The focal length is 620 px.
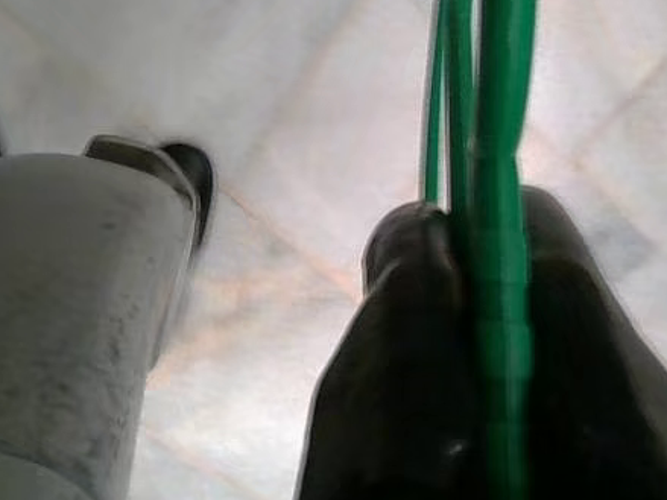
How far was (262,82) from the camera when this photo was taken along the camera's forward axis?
586mm

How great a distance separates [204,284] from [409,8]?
1.099 feet

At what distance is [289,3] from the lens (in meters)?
0.571

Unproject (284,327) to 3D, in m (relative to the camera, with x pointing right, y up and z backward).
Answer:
(-0.048, -0.078, -0.637)

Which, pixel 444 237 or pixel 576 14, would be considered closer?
pixel 444 237

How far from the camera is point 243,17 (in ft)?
1.879

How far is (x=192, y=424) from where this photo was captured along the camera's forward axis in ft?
2.138

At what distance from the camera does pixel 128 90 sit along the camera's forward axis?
0.584 metres

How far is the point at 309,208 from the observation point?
613 millimetres

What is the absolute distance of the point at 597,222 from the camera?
62.8 cm

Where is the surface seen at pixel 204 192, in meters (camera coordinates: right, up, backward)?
(-0.122, 0.056, -0.602)

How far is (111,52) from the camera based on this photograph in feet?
1.890

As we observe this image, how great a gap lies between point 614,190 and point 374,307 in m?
0.632

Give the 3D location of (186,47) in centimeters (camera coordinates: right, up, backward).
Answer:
(-13.6, 18.8, -57.7)

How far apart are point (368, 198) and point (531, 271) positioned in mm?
550

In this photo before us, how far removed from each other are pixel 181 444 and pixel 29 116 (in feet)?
1.153

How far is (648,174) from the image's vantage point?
0.622m

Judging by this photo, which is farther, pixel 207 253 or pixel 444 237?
pixel 207 253

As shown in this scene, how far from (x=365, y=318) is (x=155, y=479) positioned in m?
0.664
